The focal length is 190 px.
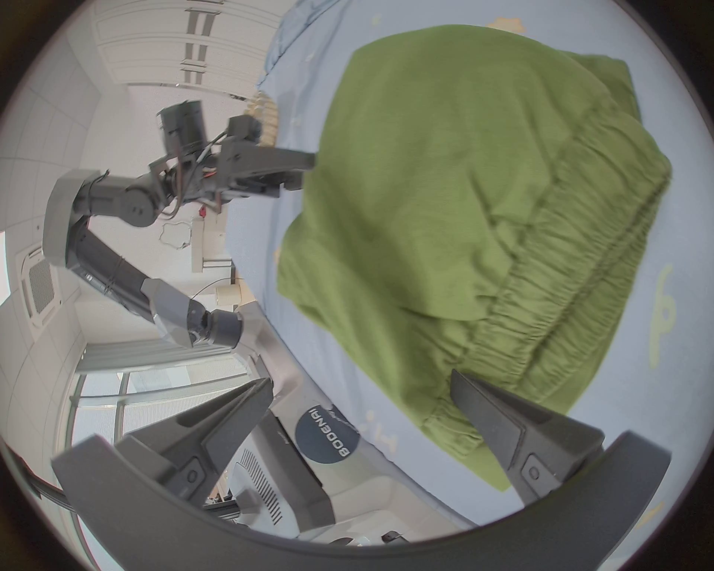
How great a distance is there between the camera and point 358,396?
0.19 meters

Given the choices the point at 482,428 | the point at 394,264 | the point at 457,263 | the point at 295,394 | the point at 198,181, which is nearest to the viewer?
the point at 482,428

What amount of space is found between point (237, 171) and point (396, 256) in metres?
0.14

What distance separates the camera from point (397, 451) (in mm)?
152

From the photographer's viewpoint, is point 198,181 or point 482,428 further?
point 198,181

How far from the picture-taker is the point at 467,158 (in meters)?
0.08

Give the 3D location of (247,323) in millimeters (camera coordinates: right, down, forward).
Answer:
(-237, 81, 386)

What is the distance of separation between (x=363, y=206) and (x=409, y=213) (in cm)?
3.9

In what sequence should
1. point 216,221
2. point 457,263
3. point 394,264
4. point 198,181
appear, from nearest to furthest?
1. point 457,263
2. point 394,264
3. point 198,181
4. point 216,221

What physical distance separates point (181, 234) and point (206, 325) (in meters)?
3.25

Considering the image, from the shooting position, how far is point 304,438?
184 millimetres

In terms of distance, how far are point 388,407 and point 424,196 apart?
0.17m

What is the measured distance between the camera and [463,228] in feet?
0.30

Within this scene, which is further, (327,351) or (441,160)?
(327,351)

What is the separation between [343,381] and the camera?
204 mm

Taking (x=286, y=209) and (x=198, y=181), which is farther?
(x=286, y=209)

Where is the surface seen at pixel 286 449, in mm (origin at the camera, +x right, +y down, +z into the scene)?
(-77, 183, 169)

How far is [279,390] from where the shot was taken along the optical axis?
270 mm

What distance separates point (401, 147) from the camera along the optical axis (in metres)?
0.11

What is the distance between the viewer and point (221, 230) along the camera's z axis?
8.729 feet

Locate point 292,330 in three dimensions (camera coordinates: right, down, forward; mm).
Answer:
(-99, 69, 290)

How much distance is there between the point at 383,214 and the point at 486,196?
6.6cm
